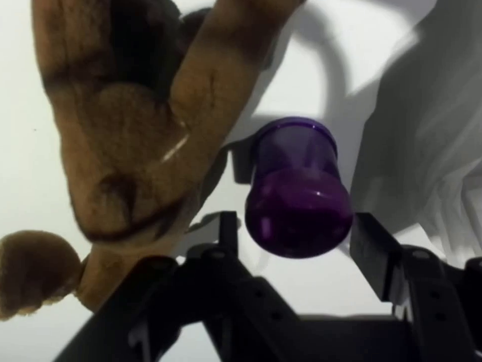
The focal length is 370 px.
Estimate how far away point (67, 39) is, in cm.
11.2
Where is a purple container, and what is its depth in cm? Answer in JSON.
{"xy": [297, 204], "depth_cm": 14.6}
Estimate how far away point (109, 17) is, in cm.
12.3
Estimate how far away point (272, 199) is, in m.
0.148
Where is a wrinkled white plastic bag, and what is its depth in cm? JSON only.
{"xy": [458, 177], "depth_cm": 14.7}
